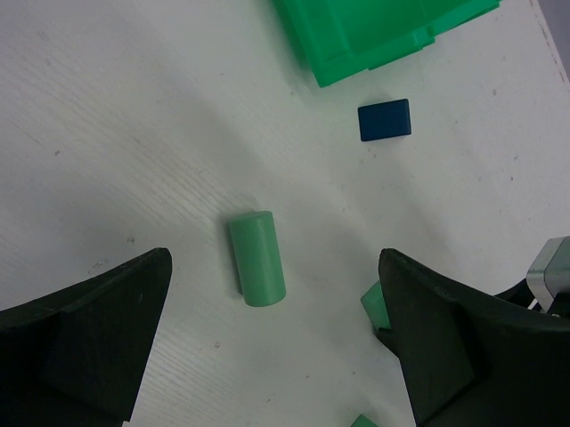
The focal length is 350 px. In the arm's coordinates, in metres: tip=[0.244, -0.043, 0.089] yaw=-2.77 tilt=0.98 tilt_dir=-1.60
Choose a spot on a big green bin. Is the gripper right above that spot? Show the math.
Big green bin: at (374, 36)
Going straight down, the gripper lands at: (204, 257)
Error right in the image ≈ 0.088 m
Error up in the image ≈ 0.143 m
Image right, in the arm's axes = (cos(yaw), sin(yaw)) = (cos(-2.77), sin(-2.77)) = (-0.932, -0.363)
Image up, in the arm's axes = (-sin(yaw), cos(yaw)) = (0.363, -0.932)
Move = error right × image right + error up × image up = 0.088 × (-0.932, -0.363) + 0.143 × (0.363, -0.932) = (-0.030, -0.165) m
Goal = tip + move = (0.244, -0.043) + (-0.030, -0.165) = (0.214, -0.208) m
Distance to move = √((-0.030)² + (-0.165)²) = 0.168 m
Lined up (within 0.02 m)? 0.168 ≥ 0.02, so no
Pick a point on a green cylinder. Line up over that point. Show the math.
Green cylinder: at (256, 258)
Going straight down, the gripper lands at: (204, 257)
Error right in the image ≈ 0.026 m
Error up in the image ≈ 0.000 m
Image right, in the arm's axes = (cos(yaw), sin(yaw)) = (cos(-2.77), sin(-2.77)) = (-0.932, -0.363)
Image up, in the arm's axes = (-sin(yaw), cos(yaw)) = (0.363, -0.932)
Move = error right × image right + error up × image up = 0.026 × (-0.932, -0.363) + 0.000 × (0.363, -0.932) = (-0.024, -0.009) m
Goal = tip + move = (0.244, -0.043) + (-0.024, -0.009) = (0.220, -0.052) m
Distance to move = √((-0.024)² + (-0.009)²) = 0.026 m
Lined up to begin with (within 0.02 m)? 0.026 ≥ 0.02, so no
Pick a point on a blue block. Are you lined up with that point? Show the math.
Blue block: at (383, 120)
Going straight down, the gripper lands at: (204, 257)
Error right in the image ≈ 0.144 m
Error up in the image ≈ 0.109 m
Image right, in the arm's axes = (cos(yaw), sin(yaw)) = (cos(-2.77), sin(-2.77)) = (-0.932, -0.363)
Image up, in the arm's axes = (-sin(yaw), cos(yaw)) = (0.363, -0.932)
Move = error right × image right + error up × image up = 0.144 × (-0.932, -0.363) + 0.109 × (0.363, -0.932) = (-0.095, -0.154) m
Goal = tip + move = (0.244, -0.043) + (-0.095, -0.154) = (0.149, -0.197) m
Distance to move = √((-0.095)² + (-0.154)²) = 0.181 m
Lined up (within 0.02 m)? 0.181 ≥ 0.02, so no
